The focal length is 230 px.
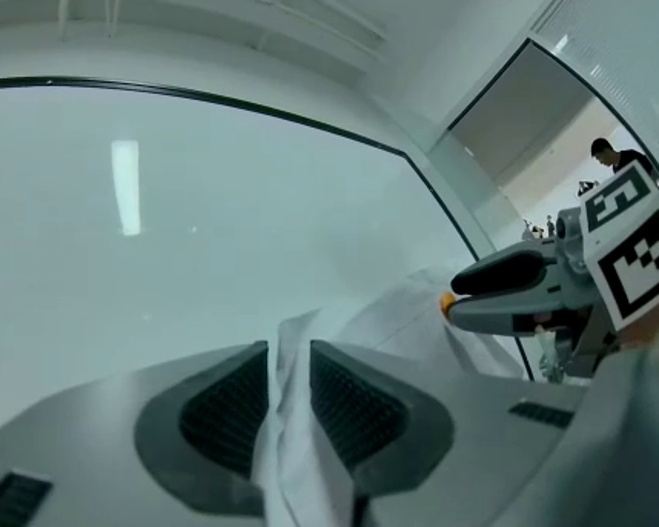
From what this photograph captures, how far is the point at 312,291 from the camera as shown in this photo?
5.60 inches

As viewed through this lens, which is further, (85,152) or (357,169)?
(357,169)

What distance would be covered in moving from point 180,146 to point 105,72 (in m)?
0.939

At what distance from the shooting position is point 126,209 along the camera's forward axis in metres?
0.092

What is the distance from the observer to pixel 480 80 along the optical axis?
49.42 inches

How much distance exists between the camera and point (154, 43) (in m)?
0.645

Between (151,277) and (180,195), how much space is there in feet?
0.181

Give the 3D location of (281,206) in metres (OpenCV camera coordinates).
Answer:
(-0.034, -0.041, 0.163)

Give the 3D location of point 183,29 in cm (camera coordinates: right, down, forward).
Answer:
(-91.6, -155.8, 87.2)

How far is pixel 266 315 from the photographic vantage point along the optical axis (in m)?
0.123

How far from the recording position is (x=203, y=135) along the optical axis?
0.489ft

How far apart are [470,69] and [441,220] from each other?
1.808 meters

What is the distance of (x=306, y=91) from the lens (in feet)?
3.963

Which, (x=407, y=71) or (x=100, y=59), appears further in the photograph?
(x=407, y=71)

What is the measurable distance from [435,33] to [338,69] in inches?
35.18

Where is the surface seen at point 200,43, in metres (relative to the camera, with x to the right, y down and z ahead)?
(-0.743, -1.345, 0.889)

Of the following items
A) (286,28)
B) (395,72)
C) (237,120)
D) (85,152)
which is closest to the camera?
(85,152)

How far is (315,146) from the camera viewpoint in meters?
0.242

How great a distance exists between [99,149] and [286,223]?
13.6 cm

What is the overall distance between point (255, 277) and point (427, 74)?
2.159 meters

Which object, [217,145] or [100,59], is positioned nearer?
[217,145]

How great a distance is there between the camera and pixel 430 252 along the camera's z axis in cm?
28.0

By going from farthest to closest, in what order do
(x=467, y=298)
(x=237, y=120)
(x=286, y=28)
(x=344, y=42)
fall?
(x=344, y=42), (x=286, y=28), (x=467, y=298), (x=237, y=120)
